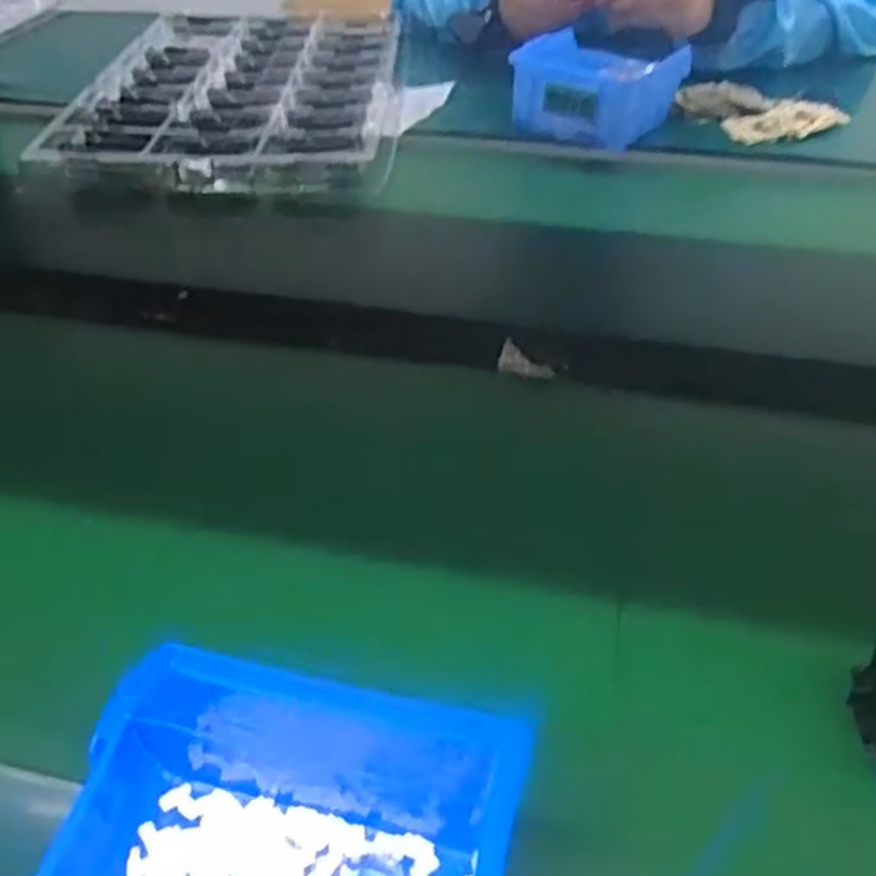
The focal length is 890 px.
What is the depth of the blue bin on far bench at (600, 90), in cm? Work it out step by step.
Endpoints: (510, 52), (687, 77)
Real size: about 16.3 cm
Size in the image = sqrt((687 - 510)^2 + (77 - 52)^2) = 179 px
Depth = focal length * real size / size in the image = 890 * 16.3 / 179 = 81.0 cm
